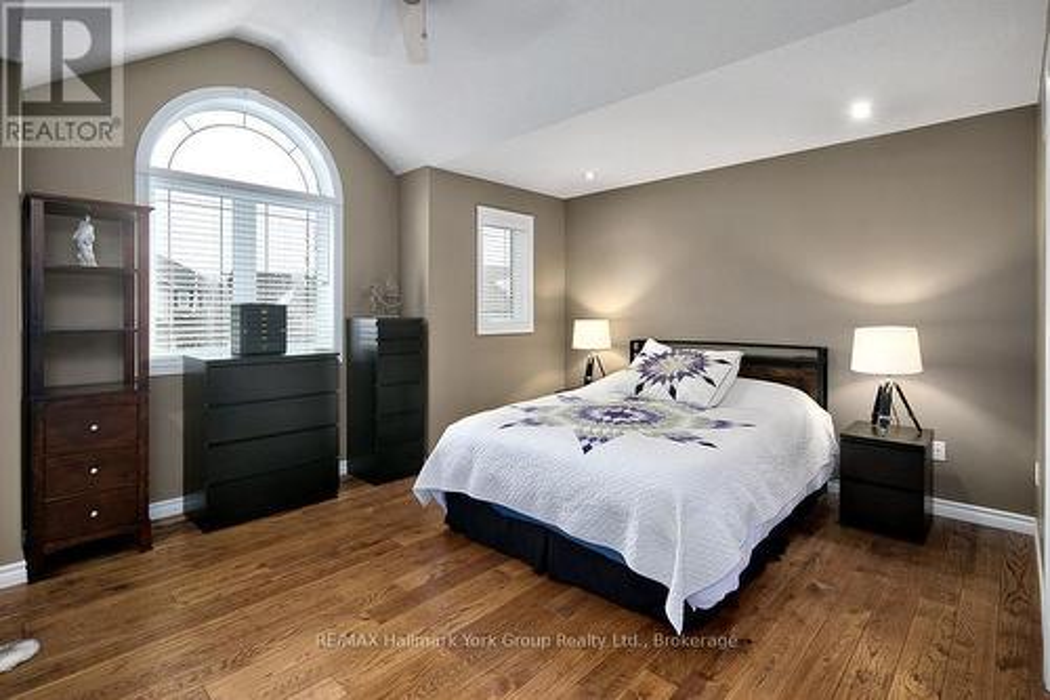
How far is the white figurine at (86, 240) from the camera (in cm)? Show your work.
Edge pixels: (85, 216), (87, 266)
True size ≈ 25.7 cm
Size in pixels = sqrt((87 - 85)^2 + (266 - 216)^2) = 50 px
Focal length ≈ 540 px
Distance = focal length * true size / size in pixels = 540 * 25.7 / 50 = 277.6 cm
